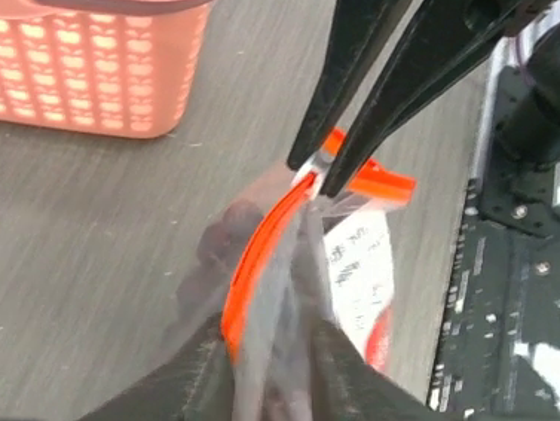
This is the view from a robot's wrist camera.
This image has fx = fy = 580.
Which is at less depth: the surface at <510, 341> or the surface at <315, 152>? The surface at <315, 152>
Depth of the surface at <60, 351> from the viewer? 39.2 centimeters
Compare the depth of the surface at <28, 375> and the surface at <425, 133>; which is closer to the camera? The surface at <28, 375>
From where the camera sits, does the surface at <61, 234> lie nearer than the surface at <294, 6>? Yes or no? Yes
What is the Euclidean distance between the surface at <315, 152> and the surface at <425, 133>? 39.6 centimeters
